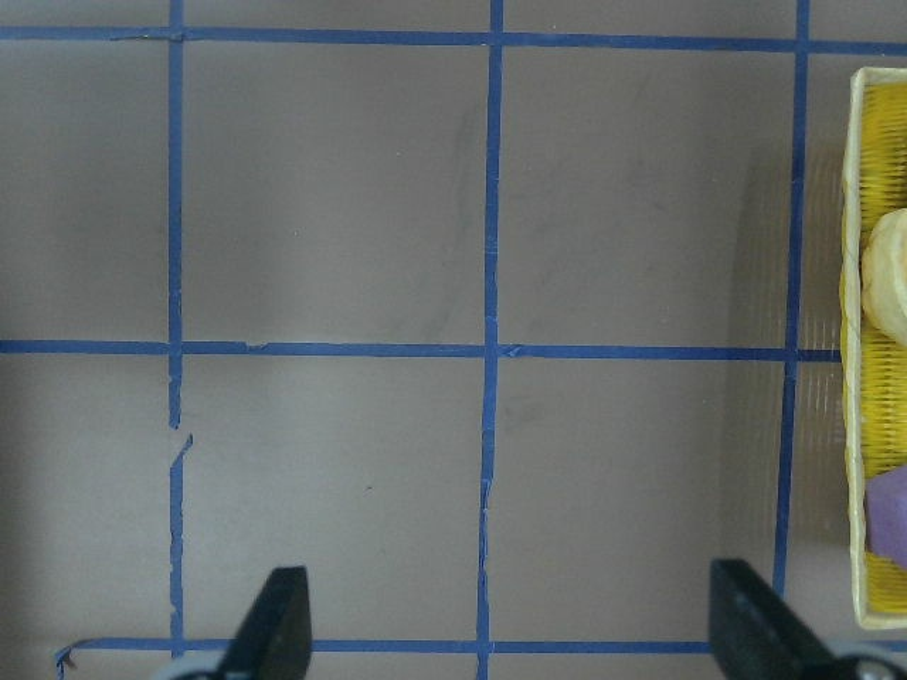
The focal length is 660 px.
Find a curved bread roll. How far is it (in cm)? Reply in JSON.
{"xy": [883, 255], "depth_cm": 46.8}
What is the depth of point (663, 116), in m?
0.502
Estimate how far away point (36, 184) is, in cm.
49.7
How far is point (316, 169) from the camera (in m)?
0.500
